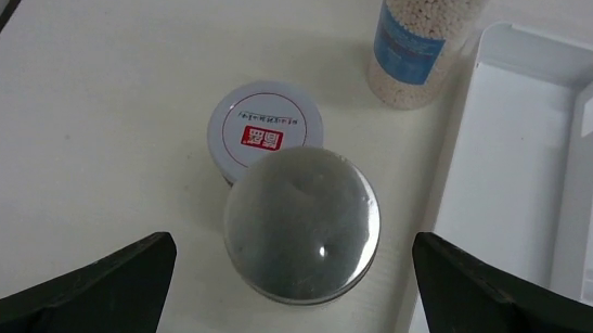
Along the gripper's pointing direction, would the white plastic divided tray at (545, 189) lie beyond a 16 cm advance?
No.
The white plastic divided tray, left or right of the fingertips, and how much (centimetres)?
Right by 18.0 cm.
